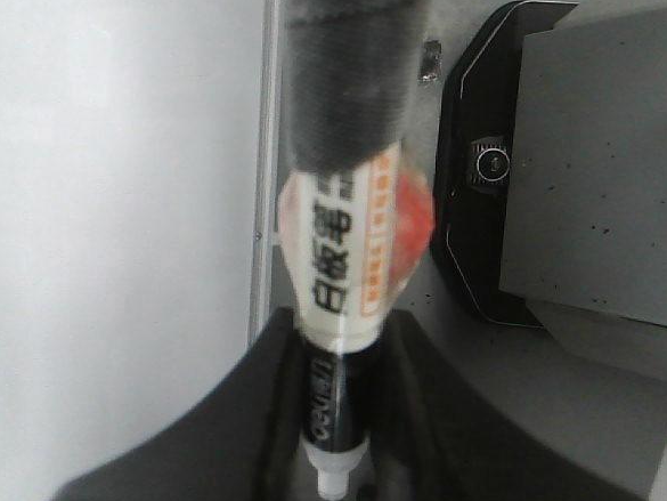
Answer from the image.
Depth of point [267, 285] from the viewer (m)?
It's about 0.385 m away.
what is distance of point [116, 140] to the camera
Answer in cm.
Its depth is about 28.0 cm.
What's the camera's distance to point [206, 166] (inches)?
Roughly 13.0 in.
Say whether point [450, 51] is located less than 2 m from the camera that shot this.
Yep
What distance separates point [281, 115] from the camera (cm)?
Maybe 37.3 cm.
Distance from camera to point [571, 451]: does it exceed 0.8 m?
Yep
